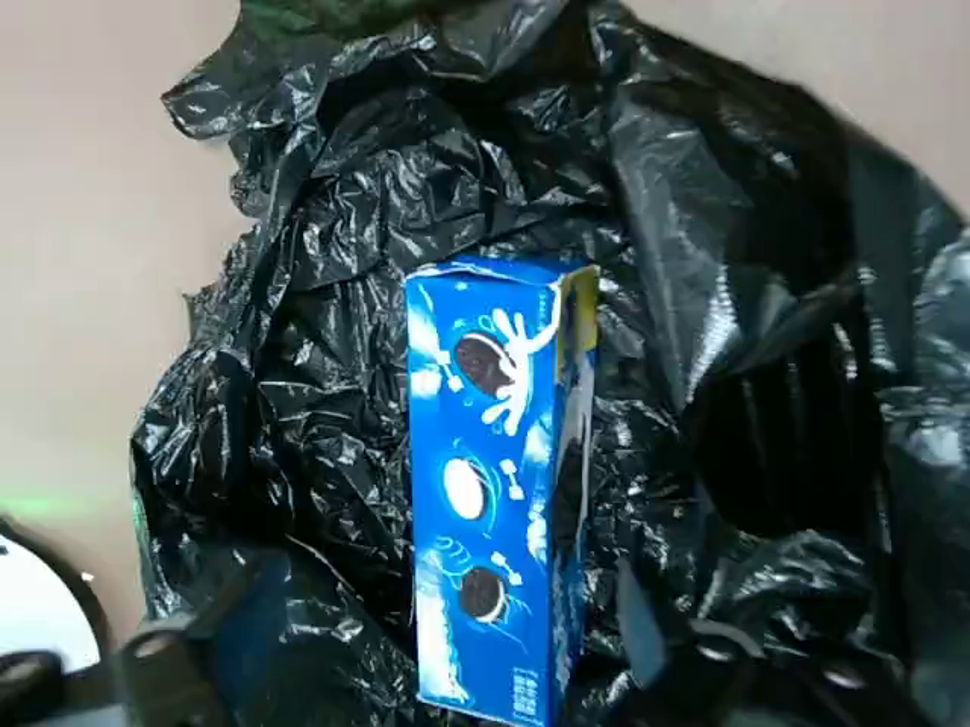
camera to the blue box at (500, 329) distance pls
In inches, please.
~7.4 inches.
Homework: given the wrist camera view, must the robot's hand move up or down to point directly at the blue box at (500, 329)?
Up.
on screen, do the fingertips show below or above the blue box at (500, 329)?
Below.
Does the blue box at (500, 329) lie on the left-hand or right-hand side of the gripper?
Right.
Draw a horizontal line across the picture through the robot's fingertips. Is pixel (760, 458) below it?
No.
